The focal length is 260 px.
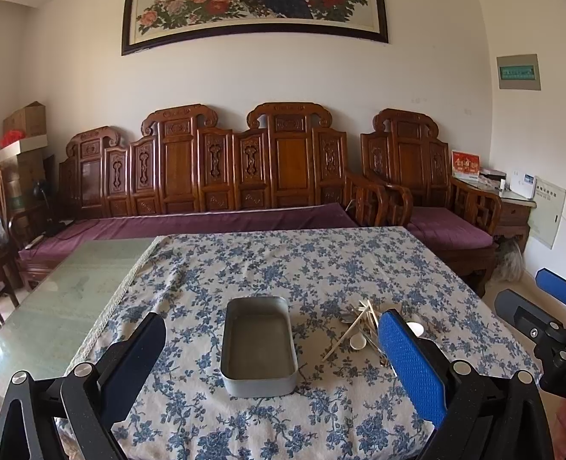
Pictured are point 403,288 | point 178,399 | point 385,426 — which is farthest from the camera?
point 403,288

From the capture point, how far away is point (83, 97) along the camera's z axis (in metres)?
1.336

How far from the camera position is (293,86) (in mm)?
1477

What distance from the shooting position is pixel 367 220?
1255 mm

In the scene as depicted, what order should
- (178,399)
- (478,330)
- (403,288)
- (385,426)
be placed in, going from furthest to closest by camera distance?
(403,288) > (478,330) > (178,399) > (385,426)

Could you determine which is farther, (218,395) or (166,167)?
(166,167)

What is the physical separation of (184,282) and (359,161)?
4.546ft

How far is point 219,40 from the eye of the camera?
132.7 centimetres

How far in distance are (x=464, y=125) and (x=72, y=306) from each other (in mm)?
2476

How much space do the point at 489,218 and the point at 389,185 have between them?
742mm

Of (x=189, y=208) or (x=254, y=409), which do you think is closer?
(x=254, y=409)

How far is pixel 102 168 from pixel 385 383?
194.7 centimetres

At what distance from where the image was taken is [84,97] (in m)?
1.340

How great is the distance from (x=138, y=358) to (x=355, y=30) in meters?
1.922

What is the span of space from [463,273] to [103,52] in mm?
2710

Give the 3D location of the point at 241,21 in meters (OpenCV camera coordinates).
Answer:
(-0.246, -1.331, 1.270)

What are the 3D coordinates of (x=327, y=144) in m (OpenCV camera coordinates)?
(0.278, -0.524, 1.553)

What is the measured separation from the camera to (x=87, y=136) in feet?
4.658

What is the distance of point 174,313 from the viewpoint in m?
0.548

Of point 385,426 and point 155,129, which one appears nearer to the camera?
point 385,426

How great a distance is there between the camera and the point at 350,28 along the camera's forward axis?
1316mm

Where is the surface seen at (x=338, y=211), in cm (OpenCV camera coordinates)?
(31.8, -10.7, 147.6)

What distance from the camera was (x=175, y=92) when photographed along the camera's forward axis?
1.431 meters
